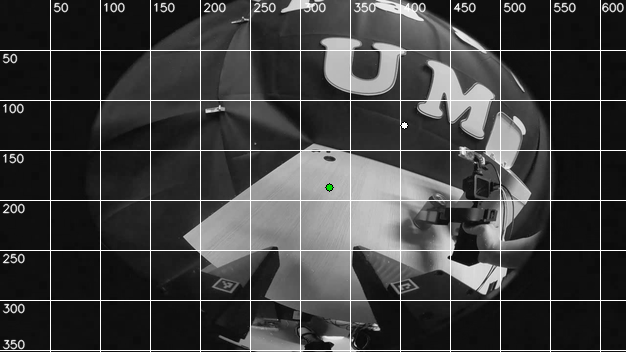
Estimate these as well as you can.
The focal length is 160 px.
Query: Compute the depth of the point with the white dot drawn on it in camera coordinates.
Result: 0.528 m
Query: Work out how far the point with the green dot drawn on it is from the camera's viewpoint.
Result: 0.517 m
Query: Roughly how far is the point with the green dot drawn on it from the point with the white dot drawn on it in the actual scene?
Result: 0.425 m
